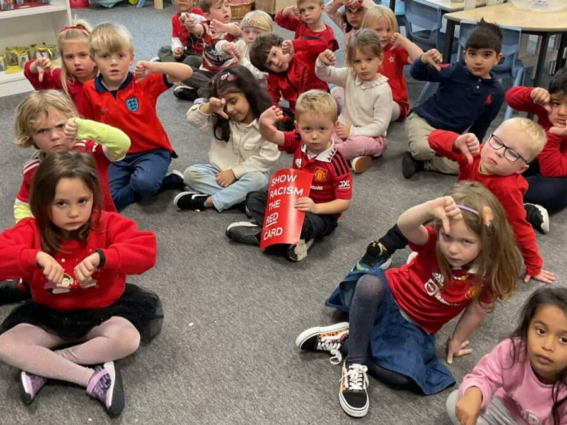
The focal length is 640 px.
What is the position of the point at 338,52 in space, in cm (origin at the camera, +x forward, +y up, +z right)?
(478, 119, 41)

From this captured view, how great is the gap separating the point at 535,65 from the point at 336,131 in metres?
1.82

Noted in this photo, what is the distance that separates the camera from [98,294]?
196 centimetres

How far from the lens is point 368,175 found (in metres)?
3.19

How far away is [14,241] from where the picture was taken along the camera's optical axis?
1.82 m

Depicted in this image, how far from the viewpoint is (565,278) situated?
2437mm

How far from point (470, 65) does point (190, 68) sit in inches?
51.7

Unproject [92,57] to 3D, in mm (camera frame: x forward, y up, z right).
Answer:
(2777, 666, -819)

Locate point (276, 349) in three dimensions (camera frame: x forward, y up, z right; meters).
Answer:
(2.10, -0.45, -0.02)

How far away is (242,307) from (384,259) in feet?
1.86

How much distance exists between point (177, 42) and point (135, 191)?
5.54 feet

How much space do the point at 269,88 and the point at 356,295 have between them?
195 centimetres

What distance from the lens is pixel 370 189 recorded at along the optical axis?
120 inches

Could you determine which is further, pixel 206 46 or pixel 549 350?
pixel 206 46

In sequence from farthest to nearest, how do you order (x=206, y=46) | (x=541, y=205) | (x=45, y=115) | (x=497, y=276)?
(x=206, y=46), (x=541, y=205), (x=45, y=115), (x=497, y=276)

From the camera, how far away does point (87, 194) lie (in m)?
1.83

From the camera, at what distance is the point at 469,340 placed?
7.06ft

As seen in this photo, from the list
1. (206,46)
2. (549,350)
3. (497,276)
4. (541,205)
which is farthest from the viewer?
(206,46)

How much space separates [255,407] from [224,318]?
16.4 inches

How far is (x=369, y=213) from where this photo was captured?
286 centimetres

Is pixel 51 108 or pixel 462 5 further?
pixel 462 5

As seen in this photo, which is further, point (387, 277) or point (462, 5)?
point (462, 5)

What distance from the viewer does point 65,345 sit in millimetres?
2045
